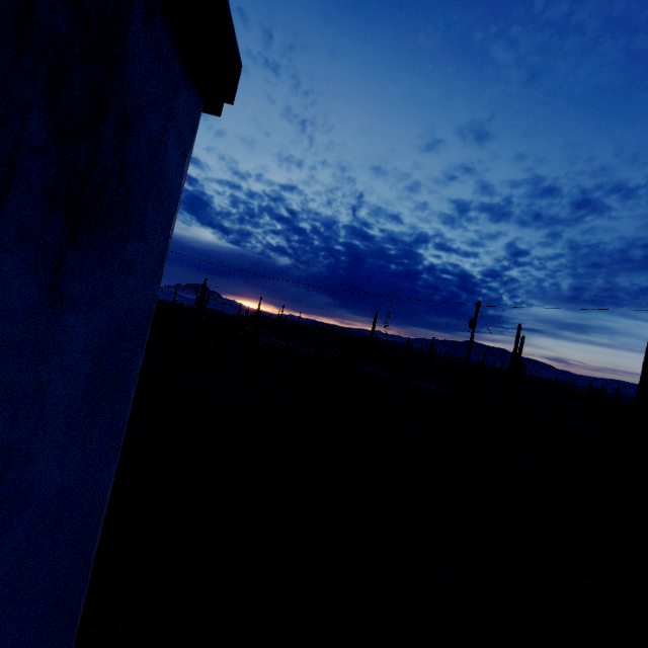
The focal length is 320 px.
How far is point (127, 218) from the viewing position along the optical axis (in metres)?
0.97

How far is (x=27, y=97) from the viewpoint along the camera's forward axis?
1.95 ft

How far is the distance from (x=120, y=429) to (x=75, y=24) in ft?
3.89

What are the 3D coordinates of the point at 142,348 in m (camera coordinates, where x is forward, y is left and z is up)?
(1.25, 0.70, -0.10)

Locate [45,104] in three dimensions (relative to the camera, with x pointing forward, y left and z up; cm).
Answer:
(63, 54, 43)

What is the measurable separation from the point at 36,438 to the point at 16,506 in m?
0.16

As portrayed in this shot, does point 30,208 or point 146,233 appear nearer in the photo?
point 30,208

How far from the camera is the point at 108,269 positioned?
3.09ft

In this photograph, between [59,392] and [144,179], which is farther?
[144,179]

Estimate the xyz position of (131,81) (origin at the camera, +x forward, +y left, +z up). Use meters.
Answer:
(0.86, 0.51, 0.64)

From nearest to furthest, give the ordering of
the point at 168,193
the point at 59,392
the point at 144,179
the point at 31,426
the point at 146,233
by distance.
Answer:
the point at 31,426 → the point at 59,392 → the point at 144,179 → the point at 146,233 → the point at 168,193

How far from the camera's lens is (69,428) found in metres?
0.92

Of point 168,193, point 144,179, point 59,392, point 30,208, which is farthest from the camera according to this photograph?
point 168,193

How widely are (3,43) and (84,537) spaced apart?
1.38m

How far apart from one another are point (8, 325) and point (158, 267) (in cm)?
62

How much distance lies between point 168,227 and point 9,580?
112 cm

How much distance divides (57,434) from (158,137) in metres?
0.94

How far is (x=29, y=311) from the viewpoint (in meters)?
0.70

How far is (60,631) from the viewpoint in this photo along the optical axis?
1111 millimetres

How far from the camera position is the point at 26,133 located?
0.61 meters

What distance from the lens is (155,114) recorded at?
1000mm

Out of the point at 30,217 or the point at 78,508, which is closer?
the point at 30,217

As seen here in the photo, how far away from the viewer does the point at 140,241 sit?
1.07 m
